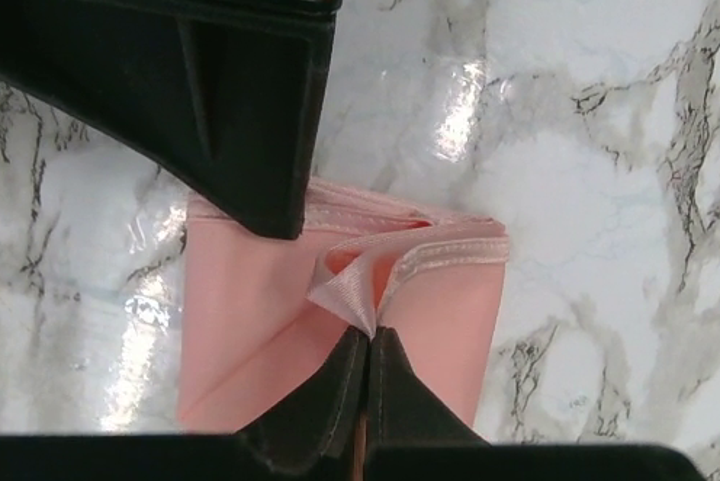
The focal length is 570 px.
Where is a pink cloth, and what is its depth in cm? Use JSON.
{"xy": [375, 260], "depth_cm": 14.0}
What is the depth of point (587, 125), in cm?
19.4
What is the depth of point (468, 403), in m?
0.19
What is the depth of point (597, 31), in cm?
18.9
